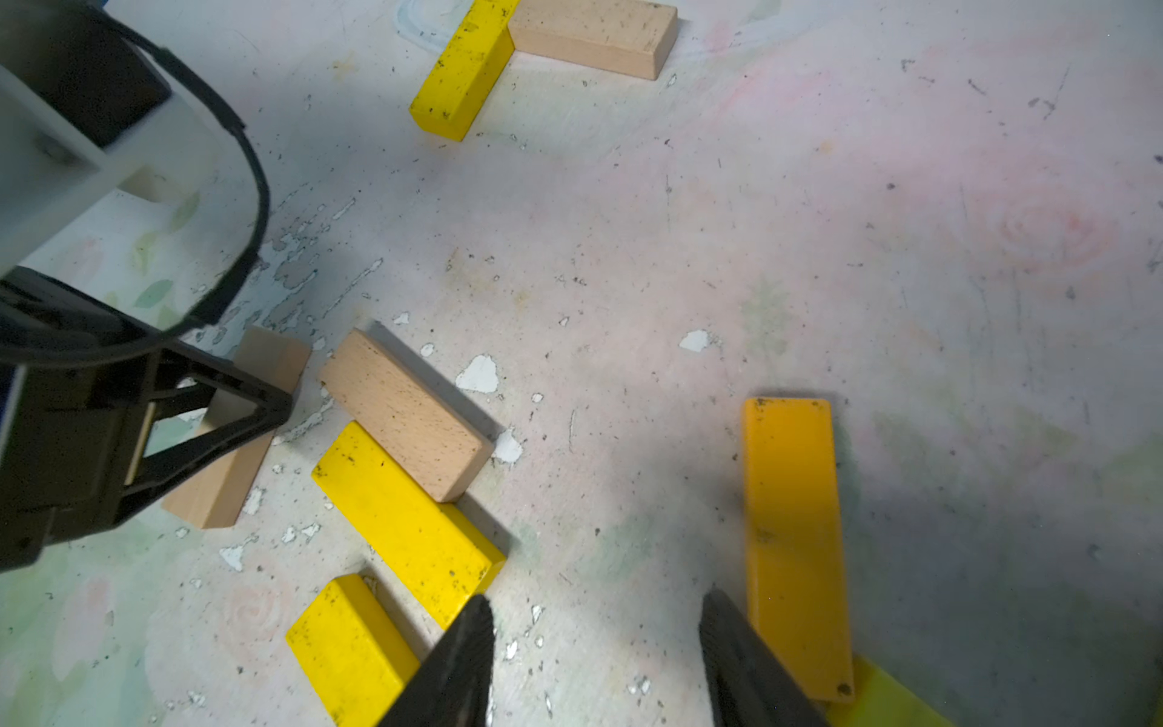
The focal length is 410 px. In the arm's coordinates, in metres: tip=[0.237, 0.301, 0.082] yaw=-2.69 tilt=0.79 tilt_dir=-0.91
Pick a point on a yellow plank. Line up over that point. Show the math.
Yellow plank: at (357, 660)
Spot straight below the gripper: (625, 570)
Offset right in the image ≈ -0.103 m
Offset up in the image ≈ -0.032 m
Image right, in the arm's axes = (cos(yaw), sin(yaw)) = (cos(-2.69), sin(-2.69)) = (-0.900, -0.436)
Image up, in the arm's axes = (-sin(yaw), cos(yaw)) = (0.436, -0.900)
Move = offset right × image right + offset up × image up = -0.103 × (-0.900, -0.436) + (-0.032) × (0.436, -0.900) = (0.079, 0.074) m
Target = tip + move = (0.237, 0.301) + (0.079, 0.074) = (0.316, 0.375) m
Distance to move = √(0.079² + 0.074²) = 0.108 m
Already lined up (within 0.02 m)? 0.108 ≥ 0.02, so no
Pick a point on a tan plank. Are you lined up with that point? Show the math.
Tan plank: at (430, 440)
Spot straight below the gripper: (625, 570)
Offset right in the image ≈ -0.082 m
Offset up in the image ≈ 0.047 m
Image right, in the arm's axes = (cos(yaw), sin(yaw)) = (cos(-2.69), sin(-2.69)) = (-0.900, -0.436)
Image up, in the arm's axes = (-sin(yaw), cos(yaw)) = (0.436, -0.900)
Move = offset right × image right + offset up × image up = -0.082 × (-0.900, -0.436) + 0.047 × (0.436, -0.900) = (0.094, -0.007) m
Target = tip + move = (0.237, 0.301) + (0.094, -0.007) = (0.331, 0.294) m
Distance to move = √(0.094² + (-0.007)²) = 0.094 m
Lined up (within 0.02 m)? 0.094 ≥ 0.02, so no
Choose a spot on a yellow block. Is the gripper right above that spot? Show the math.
Yellow block: at (421, 536)
Spot straight below the gripper: (625, 570)
Offset right in the image ≈ -0.081 m
Offset up in the image ≈ 0.010 m
Image right, in the arm's axes = (cos(yaw), sin(yaw)) = (cos(-2.69), sin(-2.69)) = (-0.900, -0.436)
Image up, in the arm's axes = (-sin(yaw), cos(yaw)) = (0.436, -0.900)
Move = offset right × image right + offset up × image up = -0.081 × (-0.900, -0.436) + 0.010 × (0.436, -0.900) = (0.077, 0.026) m
Target = tip + move = (0.237, 0.301) + (0.077, 0.026) = (0.314, 0.327) m
Distance to move = √(0.077² + 0.026²) = 0.081 m
Lined up (within 0.02 m)? 0.081 ≥ 0.02, so no
